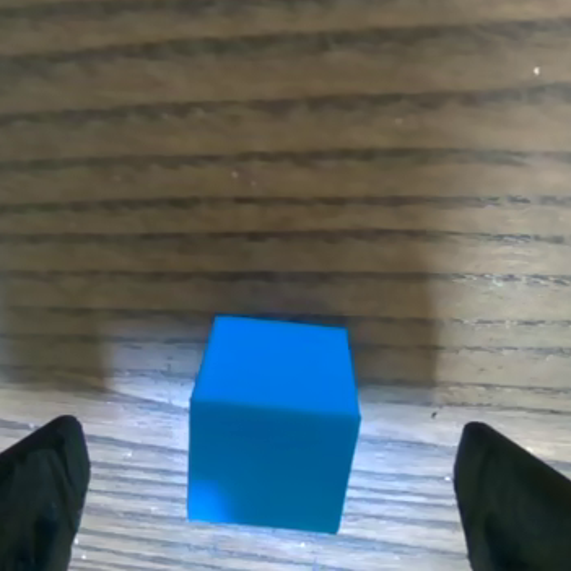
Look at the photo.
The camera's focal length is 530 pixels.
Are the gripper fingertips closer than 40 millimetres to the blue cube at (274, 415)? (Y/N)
Y

